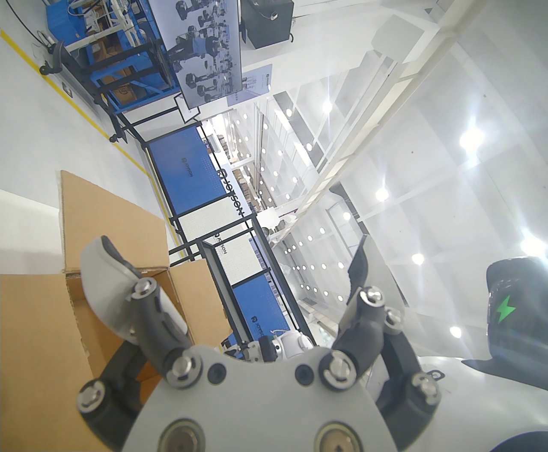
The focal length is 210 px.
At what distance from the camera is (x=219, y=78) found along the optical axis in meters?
2.44

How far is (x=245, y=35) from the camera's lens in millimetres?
2771

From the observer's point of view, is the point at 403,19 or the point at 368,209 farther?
the point at 368,209

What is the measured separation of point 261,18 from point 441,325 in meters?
6.82

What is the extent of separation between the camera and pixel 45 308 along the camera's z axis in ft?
0.55

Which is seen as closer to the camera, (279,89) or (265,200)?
(279,89)

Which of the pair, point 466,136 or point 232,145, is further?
point 232,145

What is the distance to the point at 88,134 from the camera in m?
1.82

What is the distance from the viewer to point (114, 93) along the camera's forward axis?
2.42 m

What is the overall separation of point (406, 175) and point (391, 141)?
814 mm

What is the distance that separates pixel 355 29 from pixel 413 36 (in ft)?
3.10

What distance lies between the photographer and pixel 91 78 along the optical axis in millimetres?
2025

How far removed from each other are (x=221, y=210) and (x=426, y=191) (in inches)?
166.19

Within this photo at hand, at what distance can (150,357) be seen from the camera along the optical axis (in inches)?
2.58

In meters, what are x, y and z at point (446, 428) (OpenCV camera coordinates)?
(0.275, 0.296, 0.263)

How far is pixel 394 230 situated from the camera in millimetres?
4953

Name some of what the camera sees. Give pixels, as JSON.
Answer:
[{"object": "rounded black housing", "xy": [509, 308]}]

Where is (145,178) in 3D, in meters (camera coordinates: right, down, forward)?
(-1.690, -0.743, 2.937)
